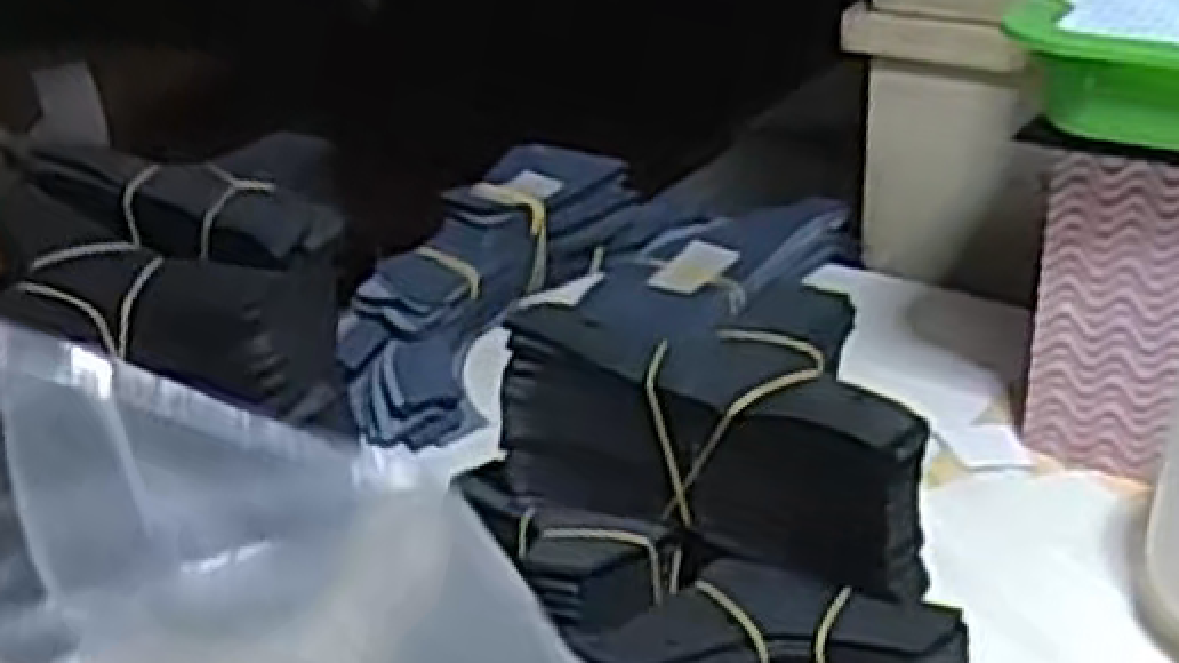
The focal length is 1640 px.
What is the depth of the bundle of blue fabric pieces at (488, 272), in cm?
83.8
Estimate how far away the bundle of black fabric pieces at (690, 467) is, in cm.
49.6
